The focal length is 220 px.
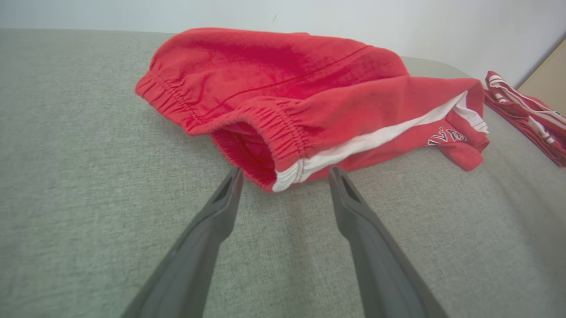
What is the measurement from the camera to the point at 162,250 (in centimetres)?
11.2

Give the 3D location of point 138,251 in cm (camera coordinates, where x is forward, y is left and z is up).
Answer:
(10.9, 7.6, -4.4)

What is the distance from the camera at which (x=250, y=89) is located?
15.4 cm

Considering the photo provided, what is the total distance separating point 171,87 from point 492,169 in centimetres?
33.5

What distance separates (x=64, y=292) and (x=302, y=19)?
60.8cm

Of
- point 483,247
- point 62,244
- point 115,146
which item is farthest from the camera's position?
point 483,247

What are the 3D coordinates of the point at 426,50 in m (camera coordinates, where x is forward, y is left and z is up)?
(0.682, -0.472, 0.390)

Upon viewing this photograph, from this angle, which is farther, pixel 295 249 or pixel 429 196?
pixel 429 196

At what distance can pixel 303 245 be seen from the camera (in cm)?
13.3

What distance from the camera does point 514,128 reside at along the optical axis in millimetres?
331

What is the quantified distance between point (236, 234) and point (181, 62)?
4.65 inches

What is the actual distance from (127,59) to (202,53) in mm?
125

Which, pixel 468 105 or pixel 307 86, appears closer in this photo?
pixel 307 86

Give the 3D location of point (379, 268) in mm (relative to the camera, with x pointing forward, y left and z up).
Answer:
(62, -28, -30)

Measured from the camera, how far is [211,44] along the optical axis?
145 mm

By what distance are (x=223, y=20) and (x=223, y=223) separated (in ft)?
1.72

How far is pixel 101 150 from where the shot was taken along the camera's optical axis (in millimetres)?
136

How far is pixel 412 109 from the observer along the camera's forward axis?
169mm

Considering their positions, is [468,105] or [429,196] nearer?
[429,196]

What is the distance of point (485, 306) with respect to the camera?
13.9cm

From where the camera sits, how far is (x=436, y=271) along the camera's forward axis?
14.7cm

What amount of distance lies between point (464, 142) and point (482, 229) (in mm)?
95

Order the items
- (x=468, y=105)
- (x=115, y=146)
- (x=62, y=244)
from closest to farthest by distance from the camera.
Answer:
(x=62, y=244) < (x=115, y=146) < (x=468, y=105)
